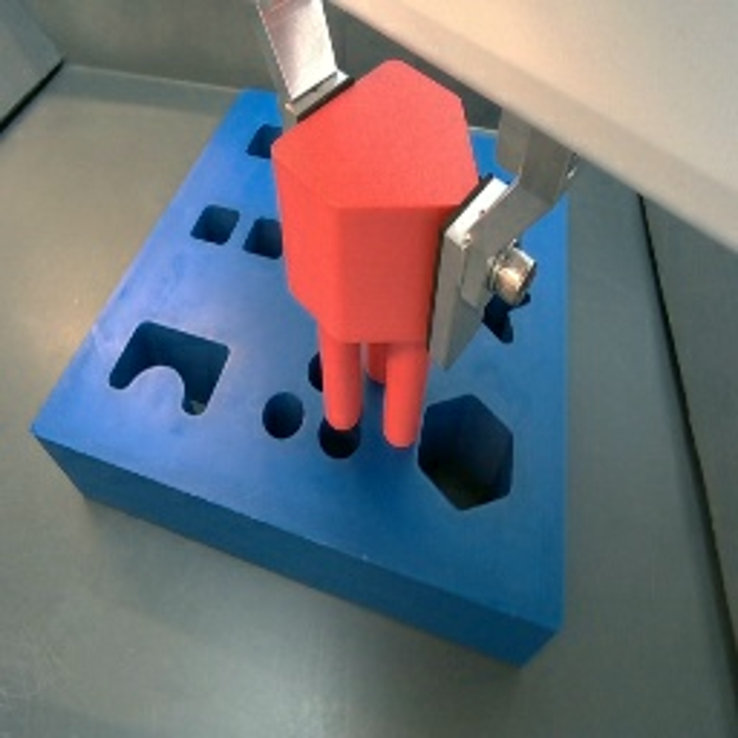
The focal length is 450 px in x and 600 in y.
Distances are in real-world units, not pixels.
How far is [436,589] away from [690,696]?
126 mm

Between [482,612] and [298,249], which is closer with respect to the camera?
[298,249]

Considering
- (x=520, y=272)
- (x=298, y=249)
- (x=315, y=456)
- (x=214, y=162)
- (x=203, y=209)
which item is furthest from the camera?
(x=214, y=162)

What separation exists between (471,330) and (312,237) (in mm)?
49

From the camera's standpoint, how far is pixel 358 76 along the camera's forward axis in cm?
38.8

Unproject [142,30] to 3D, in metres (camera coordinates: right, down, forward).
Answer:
(-0.196, -0.229, 0.401)

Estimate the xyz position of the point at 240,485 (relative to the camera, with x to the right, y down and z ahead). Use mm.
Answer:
(-49, 36, 182)

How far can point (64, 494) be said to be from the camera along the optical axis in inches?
9.13

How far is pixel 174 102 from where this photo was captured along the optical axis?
0.403m

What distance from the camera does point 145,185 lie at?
0.348 m

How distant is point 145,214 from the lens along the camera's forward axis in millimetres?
332

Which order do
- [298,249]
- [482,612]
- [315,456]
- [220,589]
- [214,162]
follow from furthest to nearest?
[214,162]
[220,589]
[315,456]
[482,612]
[298,249]

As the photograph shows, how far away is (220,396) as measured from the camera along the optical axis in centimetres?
20.2

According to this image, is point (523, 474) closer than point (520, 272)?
No

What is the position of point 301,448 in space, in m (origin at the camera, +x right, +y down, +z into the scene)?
(-0.025, 0.025, 0.190)

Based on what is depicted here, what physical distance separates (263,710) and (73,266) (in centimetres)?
25.5

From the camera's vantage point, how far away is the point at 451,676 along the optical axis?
195mm

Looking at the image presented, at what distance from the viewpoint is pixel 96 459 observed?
189 millimetres

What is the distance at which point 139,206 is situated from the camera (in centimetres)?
33.7

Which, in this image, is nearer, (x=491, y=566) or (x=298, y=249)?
(x=298, y=249)

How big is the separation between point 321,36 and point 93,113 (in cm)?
36.5

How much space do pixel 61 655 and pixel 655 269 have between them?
0.388 metres

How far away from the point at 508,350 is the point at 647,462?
0.101 metres
